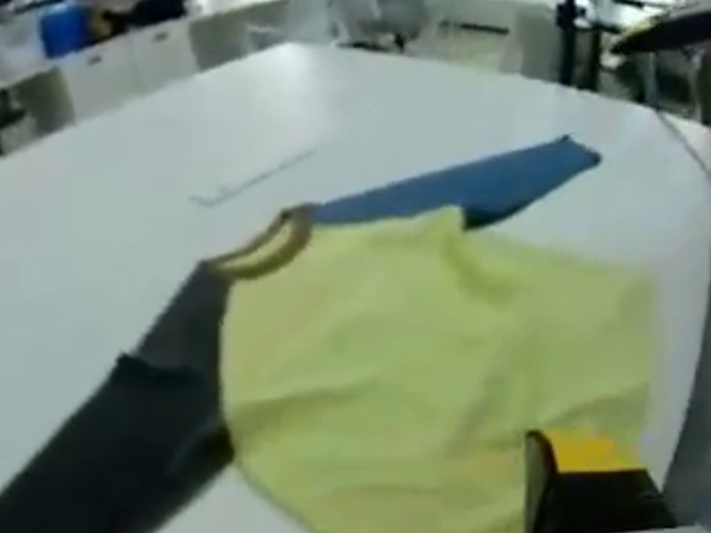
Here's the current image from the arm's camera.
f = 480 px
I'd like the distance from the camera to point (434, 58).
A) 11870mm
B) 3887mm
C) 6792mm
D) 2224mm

B) 3887mm

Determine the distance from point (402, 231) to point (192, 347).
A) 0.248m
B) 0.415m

A) 0.248m

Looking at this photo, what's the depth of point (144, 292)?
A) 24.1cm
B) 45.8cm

B) 45.8cm

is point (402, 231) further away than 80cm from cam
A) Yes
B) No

B) No

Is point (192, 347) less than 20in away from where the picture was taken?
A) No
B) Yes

B) Yes

